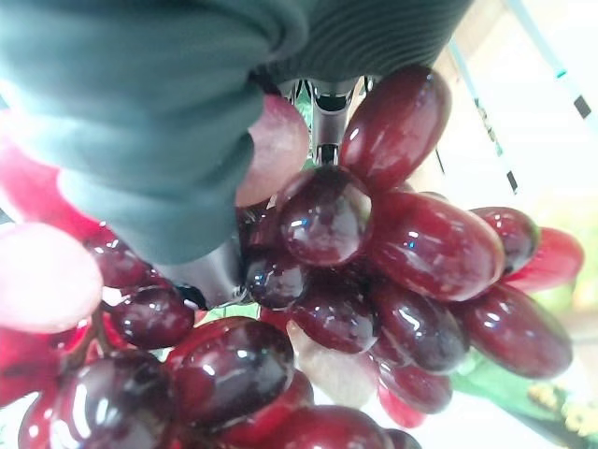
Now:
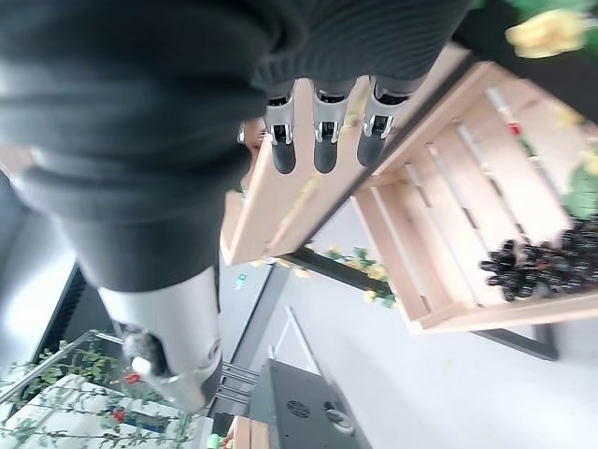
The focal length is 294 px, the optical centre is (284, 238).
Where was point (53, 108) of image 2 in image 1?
moved
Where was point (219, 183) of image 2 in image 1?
on the gripper
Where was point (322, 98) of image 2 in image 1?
moved
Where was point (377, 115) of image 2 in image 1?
moved
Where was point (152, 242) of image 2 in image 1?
on the gripper
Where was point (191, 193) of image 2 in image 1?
on the gripper
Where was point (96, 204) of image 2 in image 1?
moved
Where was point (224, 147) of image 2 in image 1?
on the gripper
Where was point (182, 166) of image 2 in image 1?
on the gripper
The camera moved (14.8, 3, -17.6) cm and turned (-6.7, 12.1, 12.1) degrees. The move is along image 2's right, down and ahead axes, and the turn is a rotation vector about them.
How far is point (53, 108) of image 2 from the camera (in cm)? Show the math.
Same point in image 1: it moved, so can't triangulate
Estimated depth ≈ 4.5 cm
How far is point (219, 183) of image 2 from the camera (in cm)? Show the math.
Same point in image 1: it moves with the camera, so can't triangulate
Estimated depth ≈ 6.1 cm
